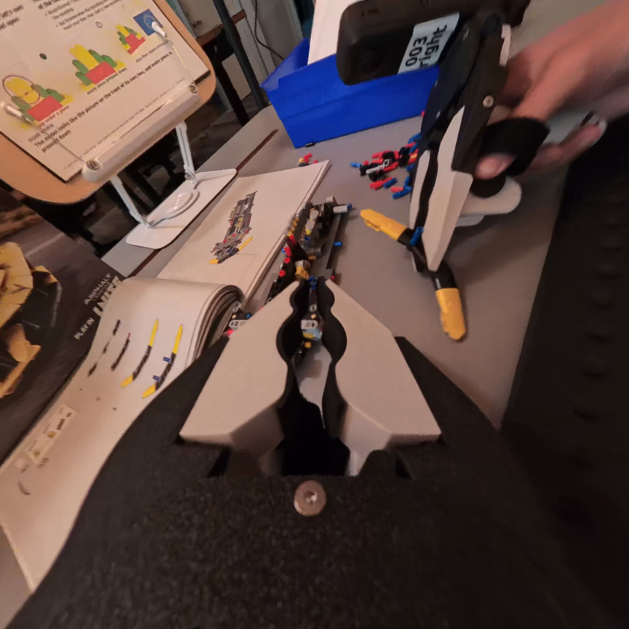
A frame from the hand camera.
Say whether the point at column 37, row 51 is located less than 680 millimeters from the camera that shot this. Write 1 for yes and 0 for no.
1
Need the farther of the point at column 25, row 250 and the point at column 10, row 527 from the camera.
The point at column 25, row 250
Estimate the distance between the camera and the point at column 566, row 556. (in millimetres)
Approximately 101 millimeters
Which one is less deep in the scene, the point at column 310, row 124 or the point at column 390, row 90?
The point at column 390, row 90
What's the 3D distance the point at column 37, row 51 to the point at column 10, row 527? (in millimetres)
Approximately 511 millimeters
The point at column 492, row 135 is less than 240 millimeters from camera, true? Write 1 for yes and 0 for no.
1
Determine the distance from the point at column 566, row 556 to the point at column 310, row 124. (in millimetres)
Approximately 533 millimeters
